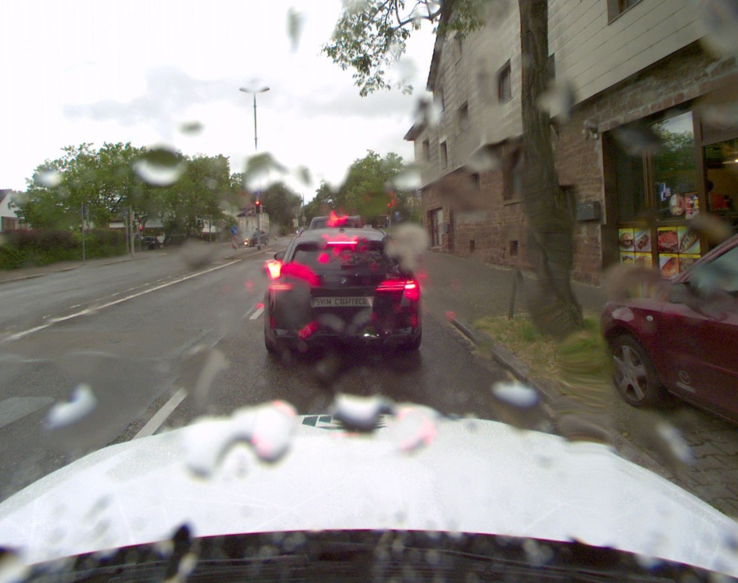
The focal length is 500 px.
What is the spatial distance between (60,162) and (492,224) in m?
52.7

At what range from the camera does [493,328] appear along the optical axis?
694 cm

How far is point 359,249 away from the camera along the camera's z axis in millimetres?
5404

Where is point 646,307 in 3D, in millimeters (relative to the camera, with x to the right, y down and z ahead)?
(1972, 87, 3782)

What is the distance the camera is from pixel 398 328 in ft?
18.0

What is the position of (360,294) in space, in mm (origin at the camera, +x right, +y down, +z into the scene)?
(-111, 13, 5455)

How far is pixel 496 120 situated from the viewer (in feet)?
47.7

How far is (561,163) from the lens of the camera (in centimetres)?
1151

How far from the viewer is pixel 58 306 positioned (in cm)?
998

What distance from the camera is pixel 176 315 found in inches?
349

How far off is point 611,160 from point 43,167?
57.1 meters

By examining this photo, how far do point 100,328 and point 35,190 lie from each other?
52.9 meters

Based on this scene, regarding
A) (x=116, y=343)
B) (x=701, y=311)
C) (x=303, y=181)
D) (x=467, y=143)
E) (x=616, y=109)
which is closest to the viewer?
(x=701, y=311)

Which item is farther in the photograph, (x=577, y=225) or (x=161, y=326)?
(x=577, y=225)

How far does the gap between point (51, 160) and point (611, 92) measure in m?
57.9

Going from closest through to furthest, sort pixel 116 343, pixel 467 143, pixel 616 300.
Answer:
pixel 616 300, pixel 116 343, pixel 467 143

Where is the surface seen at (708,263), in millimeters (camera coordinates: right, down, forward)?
(2113, -192, 3293)

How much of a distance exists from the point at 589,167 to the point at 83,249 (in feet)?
78.2

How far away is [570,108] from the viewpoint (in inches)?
416

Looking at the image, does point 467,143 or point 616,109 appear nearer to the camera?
point 616,109

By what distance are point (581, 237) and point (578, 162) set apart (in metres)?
1.59

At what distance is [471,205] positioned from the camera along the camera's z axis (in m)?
19.0

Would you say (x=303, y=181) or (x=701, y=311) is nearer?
(x=701, y=311)
